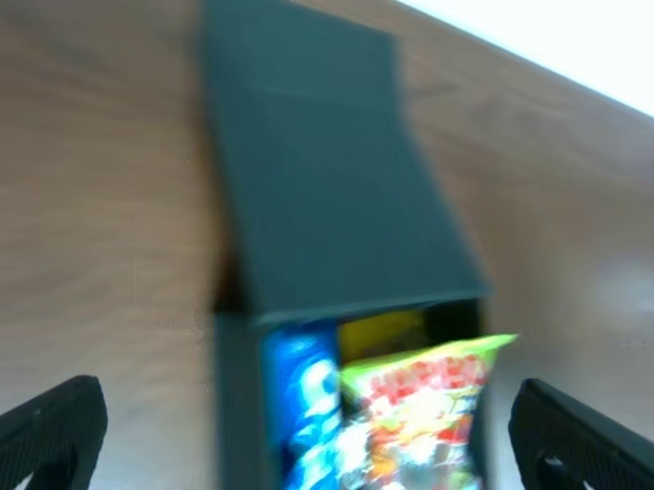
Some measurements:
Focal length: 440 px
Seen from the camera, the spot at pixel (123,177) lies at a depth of 272 millimeters.
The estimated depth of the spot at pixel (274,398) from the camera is 236 millimeters.
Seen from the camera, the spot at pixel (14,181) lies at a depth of 237 millimeters.
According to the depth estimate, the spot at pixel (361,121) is 382 millimeters from the camera.
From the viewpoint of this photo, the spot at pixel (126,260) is 270 millimeters away.
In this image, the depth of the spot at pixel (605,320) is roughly 646 millimeters.
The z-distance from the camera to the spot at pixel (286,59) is 349 millimeters.
